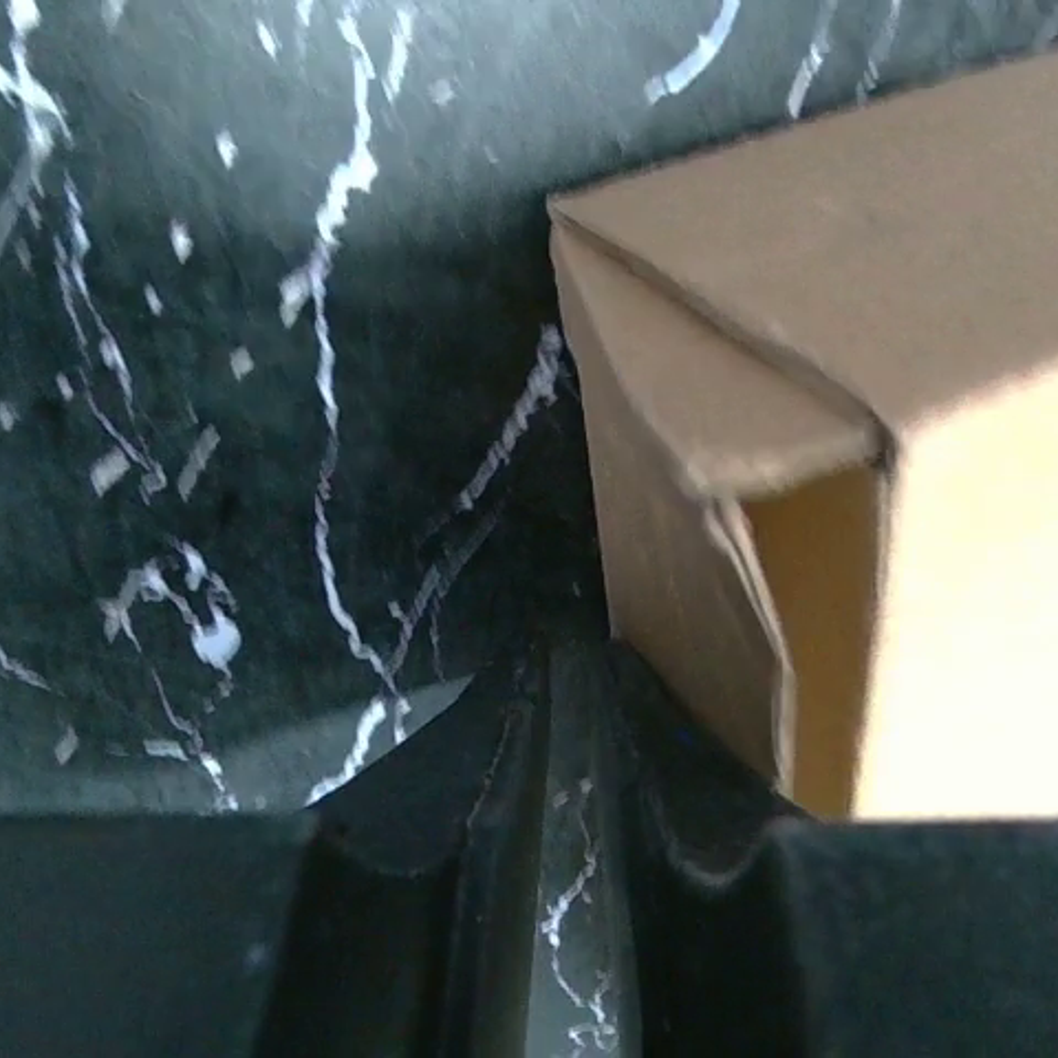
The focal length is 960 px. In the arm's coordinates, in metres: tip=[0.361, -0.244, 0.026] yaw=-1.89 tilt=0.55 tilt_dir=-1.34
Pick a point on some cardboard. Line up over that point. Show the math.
Cardboard: pixel (1050, 342)
Spot straight below the gripper: (551, 631)
Gap right in the image ≈ 0.024 m
Gap up in the image ≈ 0.065 m
Image right, in the arm's axes = (cos(yaw), sin(yaw)) = (cos(-1.89), sin(-1.89)) = (-0.314, -0.949)
Image up, in the arm's axes = (-sin(yaw), cos(yaw)) = (0.949, -0.314)
Move = gap right · image right + gap up · image up = 0.024 · (-0.314, -0.949) + 0.065 · (0.949, -0.314) = (0.054, -0.043) m
Goal = tip + move = (0.361, -0.244) + (0.054, -0.043) = (0.415, -0.287) m
Length of the move = √(0.054² + (-0.043)²) = 0.069 m
Lined up already (within 0.02 m)? 0.069 ≥ 0.02, so no
